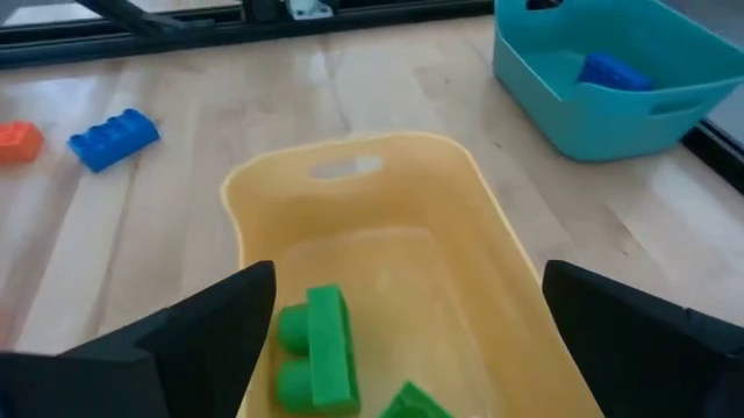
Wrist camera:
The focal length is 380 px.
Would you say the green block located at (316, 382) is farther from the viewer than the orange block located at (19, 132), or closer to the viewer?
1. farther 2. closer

2.

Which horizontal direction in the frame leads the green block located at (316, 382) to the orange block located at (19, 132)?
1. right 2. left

2.

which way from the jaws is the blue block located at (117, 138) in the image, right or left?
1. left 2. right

1.

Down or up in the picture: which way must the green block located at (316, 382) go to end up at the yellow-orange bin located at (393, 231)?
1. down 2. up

2.

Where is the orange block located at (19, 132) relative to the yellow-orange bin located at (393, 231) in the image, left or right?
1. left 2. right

1.

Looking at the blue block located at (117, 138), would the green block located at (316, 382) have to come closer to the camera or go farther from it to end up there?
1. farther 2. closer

1.

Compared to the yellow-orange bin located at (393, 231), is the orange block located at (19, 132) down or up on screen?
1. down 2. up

2.

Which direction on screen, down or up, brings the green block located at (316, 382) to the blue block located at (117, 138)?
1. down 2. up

2.

